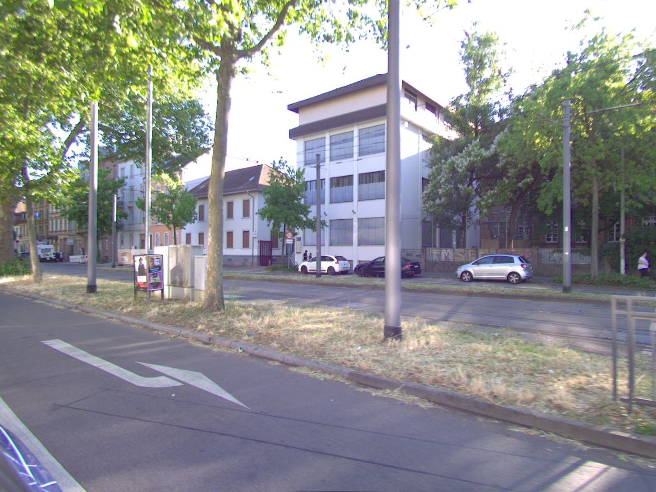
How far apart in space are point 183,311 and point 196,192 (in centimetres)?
4773

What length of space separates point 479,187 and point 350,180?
1073 centimetres

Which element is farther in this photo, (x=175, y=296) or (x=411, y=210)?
(x=411, y=210)

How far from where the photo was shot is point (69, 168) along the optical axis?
15.0 meters

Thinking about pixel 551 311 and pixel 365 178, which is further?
pixel 365 178

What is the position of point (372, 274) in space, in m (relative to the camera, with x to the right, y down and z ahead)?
(2.97, 1.87, 27.12)

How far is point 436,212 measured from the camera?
28.4 m

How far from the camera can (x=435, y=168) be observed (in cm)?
3097

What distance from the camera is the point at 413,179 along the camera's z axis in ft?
114

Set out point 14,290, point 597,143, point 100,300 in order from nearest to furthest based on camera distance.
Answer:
point 100,300
point 14,290
point 597,143

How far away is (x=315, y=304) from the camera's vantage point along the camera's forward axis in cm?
1287

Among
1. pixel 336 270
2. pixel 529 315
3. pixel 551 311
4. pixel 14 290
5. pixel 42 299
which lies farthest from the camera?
pixel 336 270

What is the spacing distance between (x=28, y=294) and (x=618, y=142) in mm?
25915

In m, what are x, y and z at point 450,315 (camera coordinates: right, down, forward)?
(3.09, 1.71, 10.21)

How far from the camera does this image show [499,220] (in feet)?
149

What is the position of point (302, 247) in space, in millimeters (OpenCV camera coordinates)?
(-2356, 164, 38740)

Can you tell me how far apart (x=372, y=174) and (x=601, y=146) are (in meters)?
17.9

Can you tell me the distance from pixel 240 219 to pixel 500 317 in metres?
37.7

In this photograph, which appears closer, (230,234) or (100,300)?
(100,300)

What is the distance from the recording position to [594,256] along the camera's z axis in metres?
20.1

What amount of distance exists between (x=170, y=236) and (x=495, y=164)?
135 ft

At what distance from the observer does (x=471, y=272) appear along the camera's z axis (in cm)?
2284

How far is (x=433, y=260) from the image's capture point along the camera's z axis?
99.7 feet
